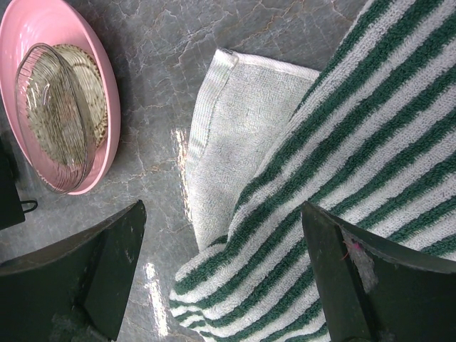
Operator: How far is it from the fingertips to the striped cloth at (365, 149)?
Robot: It measures 8.4 centimeters.
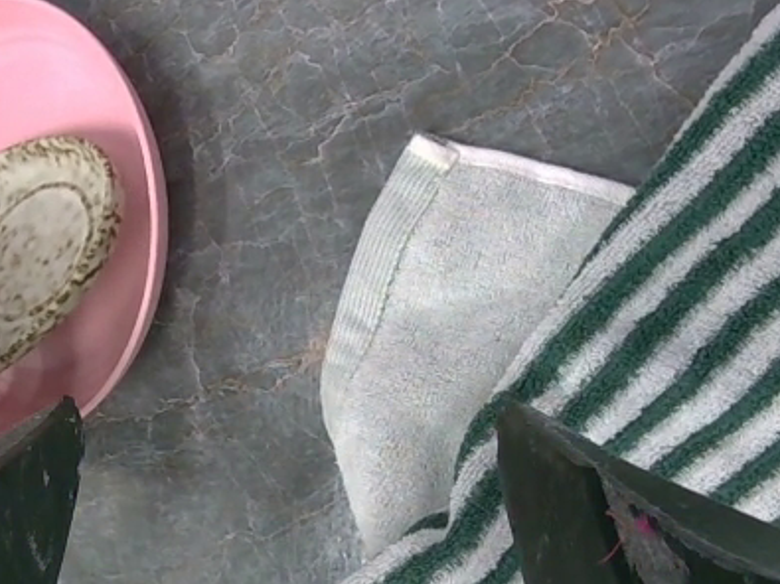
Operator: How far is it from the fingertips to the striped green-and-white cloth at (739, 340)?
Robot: It measures 14.3 centimeters.
